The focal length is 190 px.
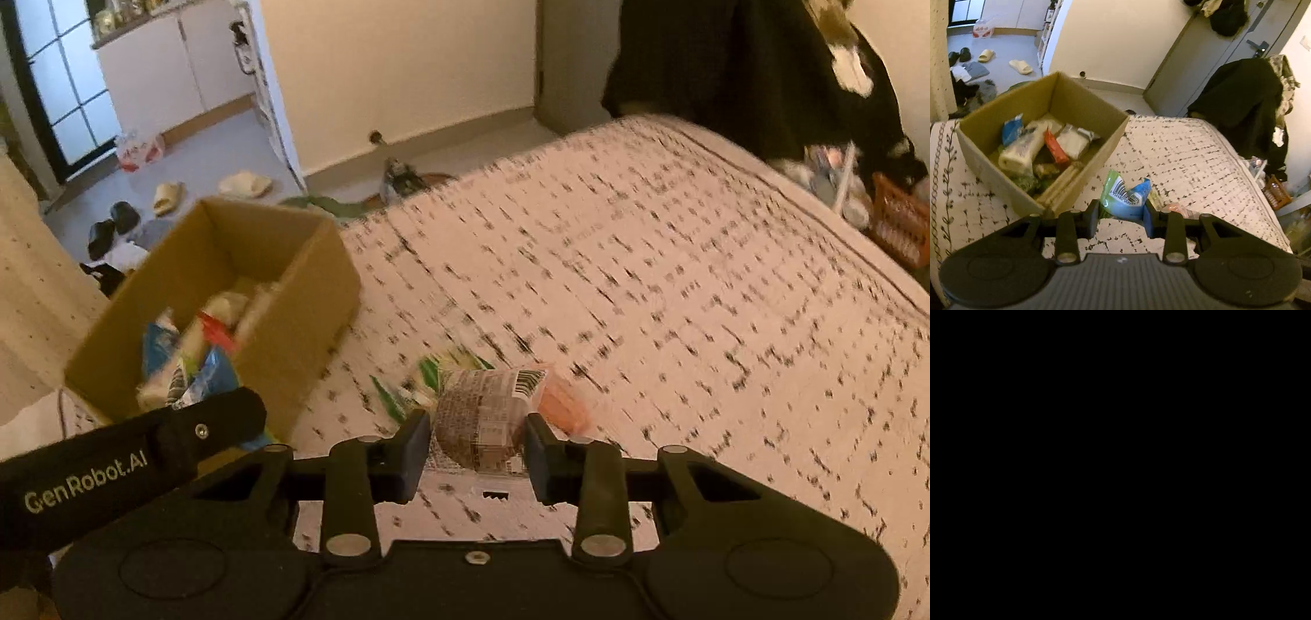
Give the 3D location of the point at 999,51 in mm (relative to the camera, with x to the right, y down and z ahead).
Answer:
(-1091, -945, 1219)

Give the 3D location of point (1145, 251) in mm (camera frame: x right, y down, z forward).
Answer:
(36, 138, 240)

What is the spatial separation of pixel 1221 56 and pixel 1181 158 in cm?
104.8

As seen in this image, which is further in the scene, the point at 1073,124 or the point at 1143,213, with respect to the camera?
the point at 1073,124

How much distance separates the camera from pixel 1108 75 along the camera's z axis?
4.442 feet

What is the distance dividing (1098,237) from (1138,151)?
20.0 cm

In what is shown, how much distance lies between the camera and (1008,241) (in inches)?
2.38

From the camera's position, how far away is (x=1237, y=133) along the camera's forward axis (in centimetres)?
57.3

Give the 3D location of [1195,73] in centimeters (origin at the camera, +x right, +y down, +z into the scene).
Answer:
(55.3, -60.7, 120.1)

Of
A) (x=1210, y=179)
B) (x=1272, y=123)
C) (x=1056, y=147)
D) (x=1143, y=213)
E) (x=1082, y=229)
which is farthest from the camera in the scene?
(x=1272, y=123)

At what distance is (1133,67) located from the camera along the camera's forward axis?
1383 mm

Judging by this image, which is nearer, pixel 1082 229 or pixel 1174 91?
pixel 1082 229

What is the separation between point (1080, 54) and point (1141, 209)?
126.2 cm

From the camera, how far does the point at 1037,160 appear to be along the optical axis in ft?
0.81

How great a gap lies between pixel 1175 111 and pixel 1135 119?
3.509 ft

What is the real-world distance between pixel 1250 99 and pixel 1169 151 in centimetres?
38.2

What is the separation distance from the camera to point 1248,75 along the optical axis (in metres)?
0.52

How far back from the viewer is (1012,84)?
101.2 cm

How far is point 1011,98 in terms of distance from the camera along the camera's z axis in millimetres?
212

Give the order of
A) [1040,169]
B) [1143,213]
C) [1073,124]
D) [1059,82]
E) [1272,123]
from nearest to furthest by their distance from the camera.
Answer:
[1143,213] < [1040,169] < [1059,82] < [1073,124] < [1272,123]

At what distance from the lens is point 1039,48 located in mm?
1322

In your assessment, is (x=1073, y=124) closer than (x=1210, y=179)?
Yes

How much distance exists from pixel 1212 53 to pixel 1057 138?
1285mm
